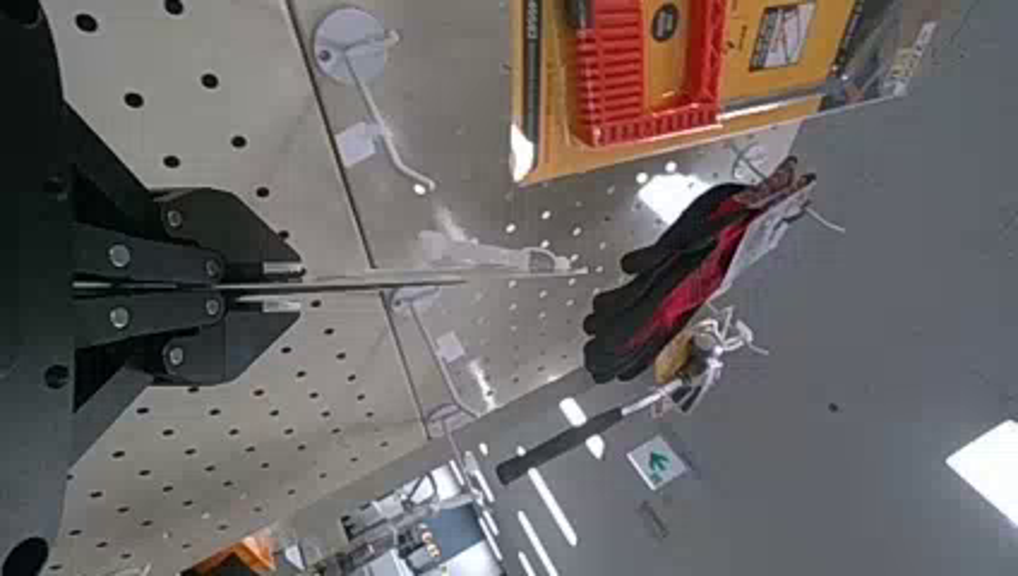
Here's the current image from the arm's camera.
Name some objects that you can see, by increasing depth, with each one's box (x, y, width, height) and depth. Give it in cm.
- red plastic tool: [574, 0, 153, 146]; 19.9 cm
- white metal pegboard hook: [315, 7, 122, 187]; 23.2 cm
- white metal pegboard hook: [725, 142, 123, 93]; 46.1 cm

